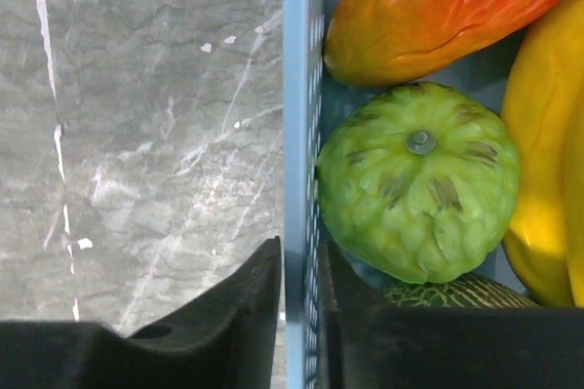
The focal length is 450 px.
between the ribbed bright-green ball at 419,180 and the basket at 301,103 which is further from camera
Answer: the ribbed bright-green ball
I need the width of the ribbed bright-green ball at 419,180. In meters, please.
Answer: 0.069 meters
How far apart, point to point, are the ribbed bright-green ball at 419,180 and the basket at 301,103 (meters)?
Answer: 0.050 meters
